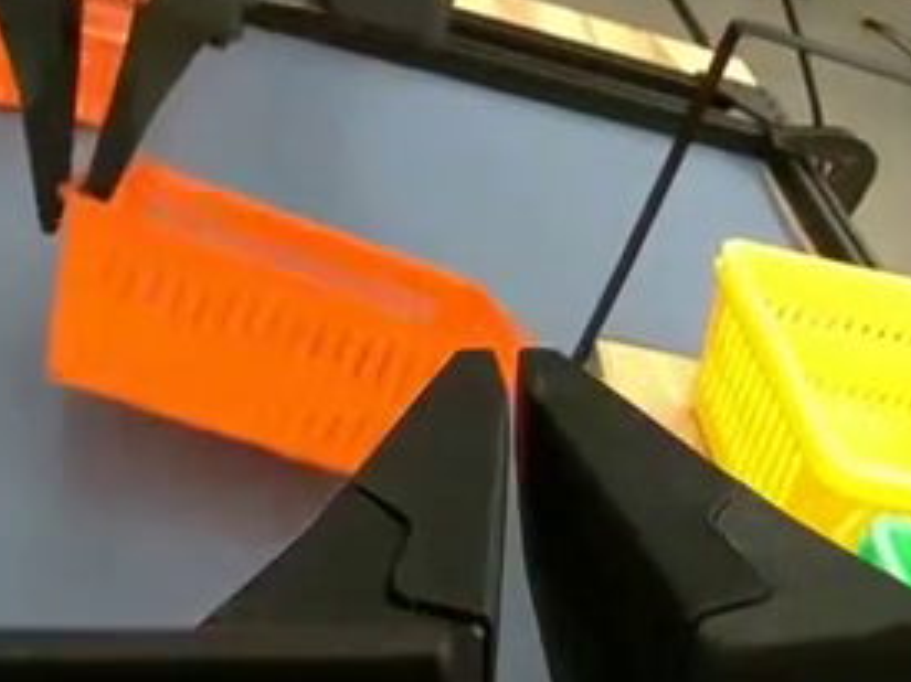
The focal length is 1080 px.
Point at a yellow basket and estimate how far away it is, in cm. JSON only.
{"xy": [902, 395], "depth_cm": 41.2}
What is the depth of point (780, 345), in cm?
33.4
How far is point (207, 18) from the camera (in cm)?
28.6
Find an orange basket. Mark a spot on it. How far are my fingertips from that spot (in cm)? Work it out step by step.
Where the fingertips would meet: at (530, 415), depth ≈ 10.9 cm
Orange basket: at (253, 326), depth ≈ 31.8 cm
Forward = object depth - fingertip depth = 31.8 - 10.9 = 20.9 cm
Right of the fingertips ≈ -6.1 cm
Down from the fingertips ≈ 0.9 cm
Total distance = √(forward² + right² + down²) = √(20.9² + (-6.1)² + 0.9²) = 21.8 cm
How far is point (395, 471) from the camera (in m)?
0.077
